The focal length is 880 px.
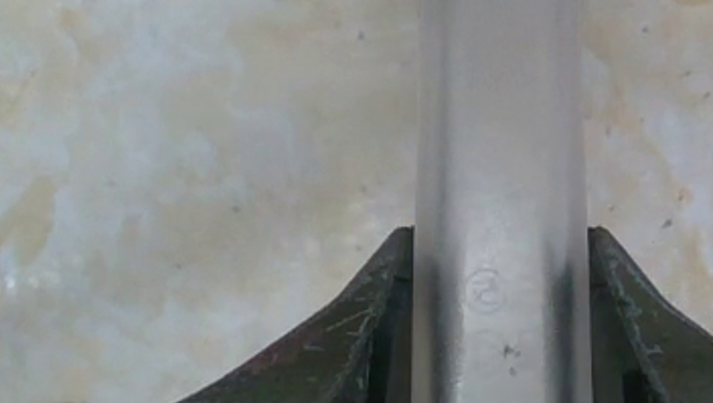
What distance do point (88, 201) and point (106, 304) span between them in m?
0.04

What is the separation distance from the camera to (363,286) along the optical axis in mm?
119

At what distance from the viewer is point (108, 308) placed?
31.5 cm

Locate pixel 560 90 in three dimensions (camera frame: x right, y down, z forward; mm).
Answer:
(31, -17, 128)

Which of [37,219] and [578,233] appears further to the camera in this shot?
[37,219]

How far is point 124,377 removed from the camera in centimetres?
32.1

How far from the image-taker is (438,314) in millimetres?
123

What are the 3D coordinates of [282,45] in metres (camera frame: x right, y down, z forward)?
(-0.023, -0.052, 0.297)

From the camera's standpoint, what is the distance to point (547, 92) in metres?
0.13

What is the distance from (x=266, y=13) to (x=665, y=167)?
15.2 cm

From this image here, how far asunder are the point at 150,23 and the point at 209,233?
72mm

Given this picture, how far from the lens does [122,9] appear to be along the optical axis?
29.3 cm

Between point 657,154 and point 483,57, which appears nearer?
point 483,57

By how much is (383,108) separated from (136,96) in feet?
0.26

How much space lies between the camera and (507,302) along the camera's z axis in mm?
121

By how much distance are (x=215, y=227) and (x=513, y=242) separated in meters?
0.20

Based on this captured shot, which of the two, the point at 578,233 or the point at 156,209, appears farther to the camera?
the point at 156,209

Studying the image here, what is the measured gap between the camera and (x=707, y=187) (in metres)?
0.31

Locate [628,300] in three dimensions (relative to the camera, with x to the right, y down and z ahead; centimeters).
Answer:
(3.3, 1.2, 10.5)

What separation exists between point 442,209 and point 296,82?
0.18 m

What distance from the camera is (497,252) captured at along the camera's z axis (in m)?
0.12
